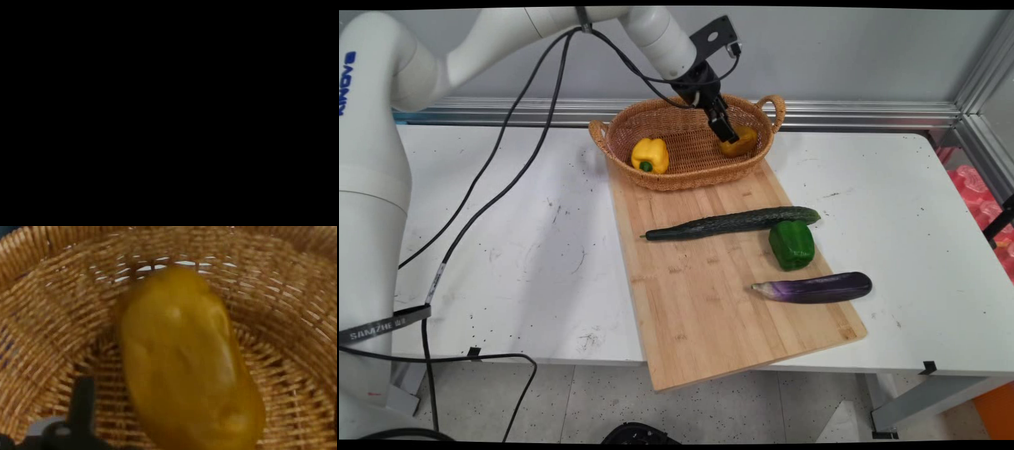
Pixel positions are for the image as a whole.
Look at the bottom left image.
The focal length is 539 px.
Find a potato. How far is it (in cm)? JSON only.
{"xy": [190, 367], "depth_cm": 22.1}
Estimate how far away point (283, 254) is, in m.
0.239
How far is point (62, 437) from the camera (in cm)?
12.8
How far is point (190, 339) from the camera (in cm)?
22.4
